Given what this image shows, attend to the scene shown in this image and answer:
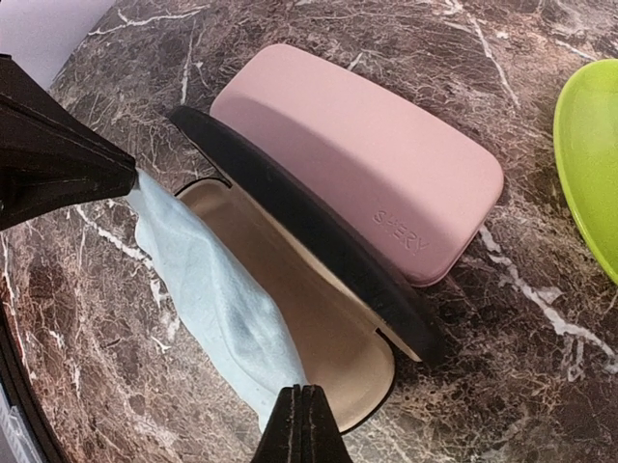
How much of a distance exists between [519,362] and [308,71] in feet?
0.609

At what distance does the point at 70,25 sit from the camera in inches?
15.14

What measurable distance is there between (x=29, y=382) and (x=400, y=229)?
0.377 meters

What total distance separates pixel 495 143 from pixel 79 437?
0.372 metres

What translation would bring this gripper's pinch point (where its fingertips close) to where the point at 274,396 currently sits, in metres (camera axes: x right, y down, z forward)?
(-0.009, 0.005, 0.010)

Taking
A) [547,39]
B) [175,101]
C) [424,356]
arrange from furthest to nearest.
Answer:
1. [175,101]
2. [547,39]
3. [424,356]

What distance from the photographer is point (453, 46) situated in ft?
0.579

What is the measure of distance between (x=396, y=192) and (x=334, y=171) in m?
0.030

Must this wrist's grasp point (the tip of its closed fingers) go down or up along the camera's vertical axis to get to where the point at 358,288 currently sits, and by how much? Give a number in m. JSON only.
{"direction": "up", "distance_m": 0.037}

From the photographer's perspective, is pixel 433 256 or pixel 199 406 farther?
pixel 199 406

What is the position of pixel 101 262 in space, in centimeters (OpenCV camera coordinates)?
(-15.8, 2.5, 23.2)

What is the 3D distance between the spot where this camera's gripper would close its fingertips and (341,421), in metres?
0.053

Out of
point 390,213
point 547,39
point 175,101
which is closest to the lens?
point 390,213

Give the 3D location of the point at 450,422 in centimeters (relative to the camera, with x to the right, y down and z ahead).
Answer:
(7.2, 9.1, 12.9)

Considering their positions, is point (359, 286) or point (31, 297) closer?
point (359, 286)

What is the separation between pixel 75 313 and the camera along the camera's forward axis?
0.232 meters

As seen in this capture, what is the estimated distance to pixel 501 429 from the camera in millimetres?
119

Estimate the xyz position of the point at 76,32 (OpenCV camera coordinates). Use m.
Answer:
(-0.374, -0.335, 0.397)

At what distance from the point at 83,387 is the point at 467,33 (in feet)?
1.283

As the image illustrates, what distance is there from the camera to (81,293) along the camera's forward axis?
0.765 feet

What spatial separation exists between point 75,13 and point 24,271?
42.5cm

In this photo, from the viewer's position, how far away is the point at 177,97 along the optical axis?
24.9 cm

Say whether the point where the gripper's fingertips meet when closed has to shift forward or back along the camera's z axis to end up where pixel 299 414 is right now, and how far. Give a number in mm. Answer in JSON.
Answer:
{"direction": "back", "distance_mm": 17}

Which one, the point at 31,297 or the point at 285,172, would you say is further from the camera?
the point at 31,297

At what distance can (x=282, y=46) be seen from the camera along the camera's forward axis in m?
0.183

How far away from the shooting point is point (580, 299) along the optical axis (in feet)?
0.394

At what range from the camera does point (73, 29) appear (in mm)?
392
